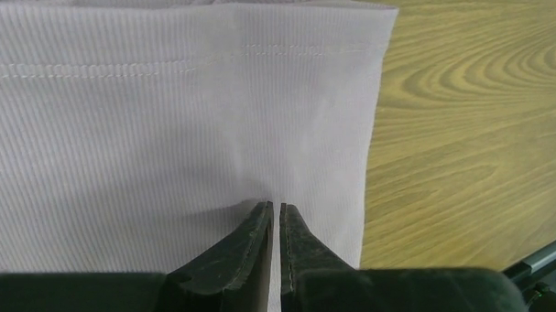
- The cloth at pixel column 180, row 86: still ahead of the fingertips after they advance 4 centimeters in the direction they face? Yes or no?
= No
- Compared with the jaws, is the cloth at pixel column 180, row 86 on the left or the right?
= left
